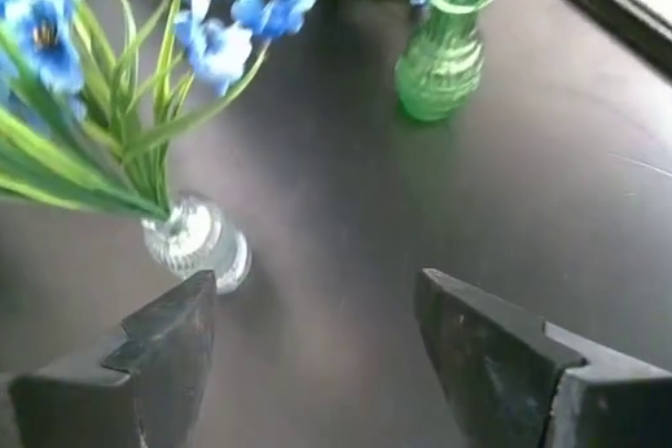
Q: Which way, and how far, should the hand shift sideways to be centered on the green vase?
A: 115 millimetres right
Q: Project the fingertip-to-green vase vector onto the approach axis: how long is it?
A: ~262 millimetres
